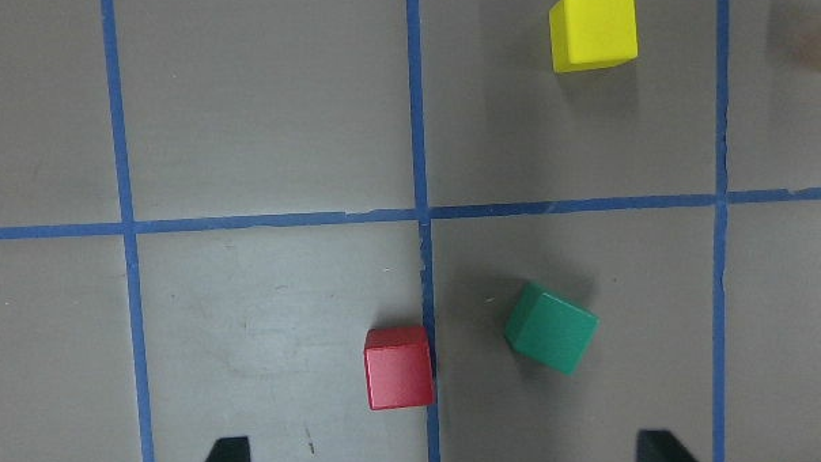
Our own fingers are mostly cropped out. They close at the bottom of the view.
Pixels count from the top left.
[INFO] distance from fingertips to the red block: 0.310 metres
